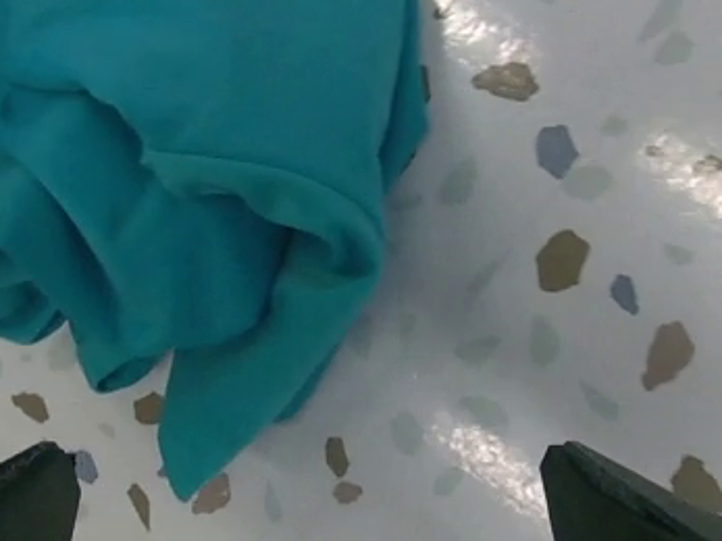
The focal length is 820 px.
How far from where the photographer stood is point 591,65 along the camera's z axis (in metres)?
0.247

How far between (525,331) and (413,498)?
6.6 centimetres

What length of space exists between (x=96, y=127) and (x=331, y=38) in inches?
2.52

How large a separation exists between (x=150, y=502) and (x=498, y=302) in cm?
15.1

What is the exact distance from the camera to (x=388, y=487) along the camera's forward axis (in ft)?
0.880

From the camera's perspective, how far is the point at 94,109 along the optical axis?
0.623 ft

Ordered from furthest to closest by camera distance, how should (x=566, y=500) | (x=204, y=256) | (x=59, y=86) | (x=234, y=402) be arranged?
(x=234, y=402)
(x=204, y=256)
(x=59, y=86)
(x=566, y=500)

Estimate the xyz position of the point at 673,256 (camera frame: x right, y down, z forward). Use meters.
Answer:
(0.089, -0.003, 0.239)

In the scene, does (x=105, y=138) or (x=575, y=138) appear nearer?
(x=105, y=138)

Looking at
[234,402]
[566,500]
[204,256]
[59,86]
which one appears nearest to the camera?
[566,500]

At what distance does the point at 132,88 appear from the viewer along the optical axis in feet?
0.592

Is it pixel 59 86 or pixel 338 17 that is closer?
pixel 59 86

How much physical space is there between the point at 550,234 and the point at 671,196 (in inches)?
1.36

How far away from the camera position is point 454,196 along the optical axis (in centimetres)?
26.0

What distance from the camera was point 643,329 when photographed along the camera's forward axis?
0.242 meters

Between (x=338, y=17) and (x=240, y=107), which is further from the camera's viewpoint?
(x=338, y=17)

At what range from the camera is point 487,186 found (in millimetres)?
257

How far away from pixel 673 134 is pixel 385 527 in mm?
150

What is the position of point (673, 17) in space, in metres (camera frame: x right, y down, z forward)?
(0.086, -0.070, 0.240)

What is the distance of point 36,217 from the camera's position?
0.191 m

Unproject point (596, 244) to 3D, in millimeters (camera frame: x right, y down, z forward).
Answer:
(69, -7, 246)

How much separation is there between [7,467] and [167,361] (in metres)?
0.176

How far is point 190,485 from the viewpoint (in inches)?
9.57
